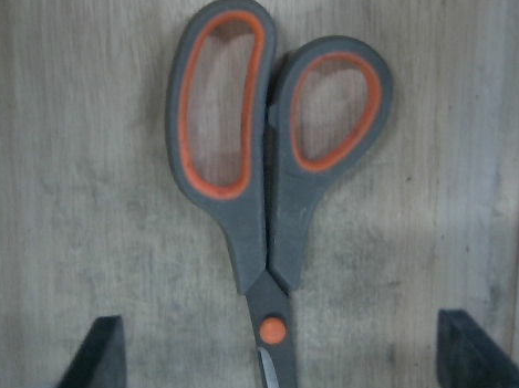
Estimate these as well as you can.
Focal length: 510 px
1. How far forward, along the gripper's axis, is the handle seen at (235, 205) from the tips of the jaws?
Approximately 2.3 cm.
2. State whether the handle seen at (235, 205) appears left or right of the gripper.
Left.
